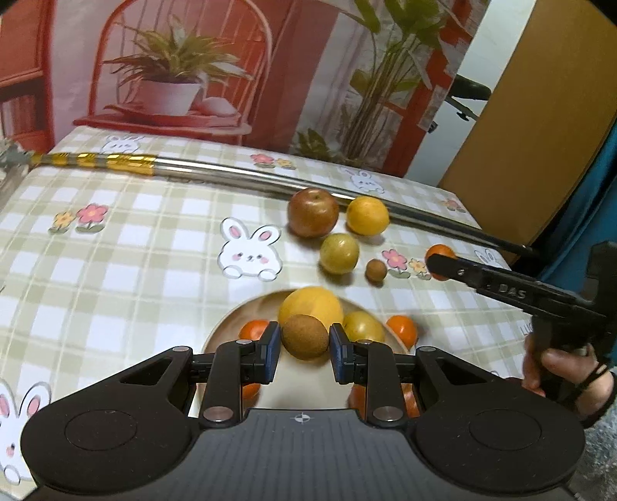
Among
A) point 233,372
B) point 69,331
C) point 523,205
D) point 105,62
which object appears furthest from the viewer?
point 523,205

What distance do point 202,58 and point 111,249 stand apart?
48.5 centimetres

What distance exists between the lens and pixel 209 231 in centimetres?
32.7

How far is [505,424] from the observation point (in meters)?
0.04

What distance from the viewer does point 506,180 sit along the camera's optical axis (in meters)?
0.58

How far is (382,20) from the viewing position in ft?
1.59

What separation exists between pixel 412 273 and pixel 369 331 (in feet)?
0.61

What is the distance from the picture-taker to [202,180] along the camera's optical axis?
37.9cm

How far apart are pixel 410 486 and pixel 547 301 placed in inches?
8.38

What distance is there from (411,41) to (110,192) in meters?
0.73

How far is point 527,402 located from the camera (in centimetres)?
5.0

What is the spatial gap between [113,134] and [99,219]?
0.26 m

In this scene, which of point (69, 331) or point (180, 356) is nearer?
point (180, 356)

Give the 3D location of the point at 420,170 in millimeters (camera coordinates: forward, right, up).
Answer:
(1088, 485, 375)

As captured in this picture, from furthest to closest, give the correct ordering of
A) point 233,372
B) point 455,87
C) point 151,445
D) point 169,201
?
1. point 455,87
2. point 169,201
3. point 233,372
4. point 151,445

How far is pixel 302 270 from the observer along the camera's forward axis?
0.33 meters

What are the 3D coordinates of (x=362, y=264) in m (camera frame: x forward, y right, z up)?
(0.373, 0.077, -0.005)

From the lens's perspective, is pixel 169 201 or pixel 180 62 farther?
pixel 180 62

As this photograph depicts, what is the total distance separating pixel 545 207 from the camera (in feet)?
1.75

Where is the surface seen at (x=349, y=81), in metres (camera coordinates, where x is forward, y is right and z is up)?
(0.606, 0.113, 0.443)

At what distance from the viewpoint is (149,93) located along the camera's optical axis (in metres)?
0.51

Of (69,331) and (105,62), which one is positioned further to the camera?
(105,62)

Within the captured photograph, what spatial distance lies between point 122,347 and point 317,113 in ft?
2.20
